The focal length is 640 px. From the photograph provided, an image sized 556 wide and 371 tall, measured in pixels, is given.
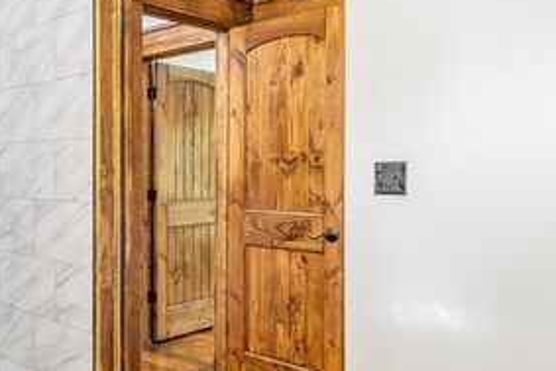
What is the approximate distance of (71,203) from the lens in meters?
2.92

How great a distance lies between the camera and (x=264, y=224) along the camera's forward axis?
3402 millimetres

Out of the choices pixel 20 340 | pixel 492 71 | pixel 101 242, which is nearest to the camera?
pixel 492 71

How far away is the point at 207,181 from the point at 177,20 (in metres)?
1.79

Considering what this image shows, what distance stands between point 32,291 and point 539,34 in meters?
2.53

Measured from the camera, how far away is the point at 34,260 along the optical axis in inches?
125

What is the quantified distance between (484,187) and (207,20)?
1.70 m

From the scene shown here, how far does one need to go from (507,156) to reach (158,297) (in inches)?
112

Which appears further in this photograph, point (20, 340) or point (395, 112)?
point (20, 340)

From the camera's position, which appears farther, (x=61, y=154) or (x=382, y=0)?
(x=61, y=154)

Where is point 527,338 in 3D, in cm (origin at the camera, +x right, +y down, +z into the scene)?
(74, 47, 214)

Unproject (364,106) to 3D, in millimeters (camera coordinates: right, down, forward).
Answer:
(299, -288, 2450)

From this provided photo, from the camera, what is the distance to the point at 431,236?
7.58 ft

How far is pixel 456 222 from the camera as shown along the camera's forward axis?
2261 millimetres

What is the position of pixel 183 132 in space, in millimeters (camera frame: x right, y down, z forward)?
(-687, -382, 4564)

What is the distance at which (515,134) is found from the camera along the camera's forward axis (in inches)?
85.1

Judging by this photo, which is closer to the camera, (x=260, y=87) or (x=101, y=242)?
(x=101, y=242)

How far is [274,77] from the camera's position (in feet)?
11.1

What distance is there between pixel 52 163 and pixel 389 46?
5.54ft

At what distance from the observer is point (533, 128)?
2.13 m

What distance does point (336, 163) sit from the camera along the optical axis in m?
3.15

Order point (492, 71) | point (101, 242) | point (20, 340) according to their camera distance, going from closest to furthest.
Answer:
1. point (492, 71)
2. point (101, 242)
3. point (20, 340)

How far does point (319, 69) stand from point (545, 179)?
137cm
